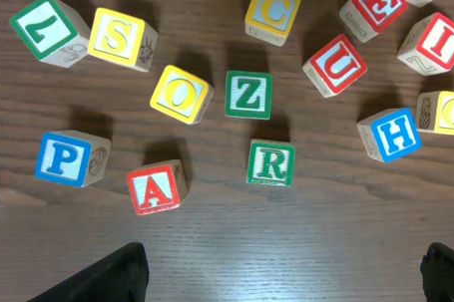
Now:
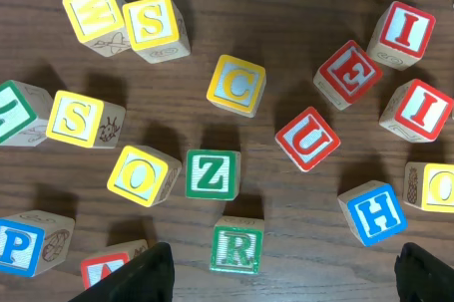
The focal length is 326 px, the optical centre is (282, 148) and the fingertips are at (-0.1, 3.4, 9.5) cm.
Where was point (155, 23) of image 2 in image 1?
out of view
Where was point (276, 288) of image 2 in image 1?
[299, 204]
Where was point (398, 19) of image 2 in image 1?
out of view
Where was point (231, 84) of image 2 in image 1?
[268, 8]
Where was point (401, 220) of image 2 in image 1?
[416, 141]
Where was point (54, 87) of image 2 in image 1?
[85, 7]
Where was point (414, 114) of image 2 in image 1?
[433, 45]
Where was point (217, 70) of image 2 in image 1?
out of view
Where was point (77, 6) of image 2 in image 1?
out of view
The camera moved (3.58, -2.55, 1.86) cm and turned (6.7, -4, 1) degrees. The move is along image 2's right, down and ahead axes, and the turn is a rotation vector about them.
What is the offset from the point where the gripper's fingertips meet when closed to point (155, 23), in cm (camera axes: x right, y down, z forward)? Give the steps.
Match in image 1: out of view, so can't triangulate
Estimated depth ≈ 19.6 cm
Right of the camera ≈ -7.8 cm
Down from the camera ≈ -7.6 cm
Offset = (right, down, depth) - fingertips = (-7.8, -7.6, 19.6) - (-0.1, 3.4, 9.5) = (-7.7, -11.0, 10.1) cm
If I closed now, would that point be between the fingertips? no
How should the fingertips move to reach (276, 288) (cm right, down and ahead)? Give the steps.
Match in image 1: (299, 204)
Lens distortion: small
Corrected for the turn = (299, 204) rotated by (-6.7, 4, -1) degrees = (324, 244)
Shift in x = 324 - 276 = 48 px
Pixels from centre = 324 - 282 = 42 px
Depth = (focal length * move right - pixels from centre * move ahead) / shift = (326 * 3.58 - 42 * 1.86) / 48 = (1167.08 - 78.12) / 48 = 1088.96 / 48 = 22.7 cm
Right of the camera ≈ -0.4 cm
Down from the camera ≈ 9.9 cm
Offset = (right, down, depth) - fingertips = (-0.4, 9.9, 22.7) - (-0.1, 3.4, 9.5) = (-0.3, 6.5, 13.2) cm
If I closed now, would that point be between the fingertips? no
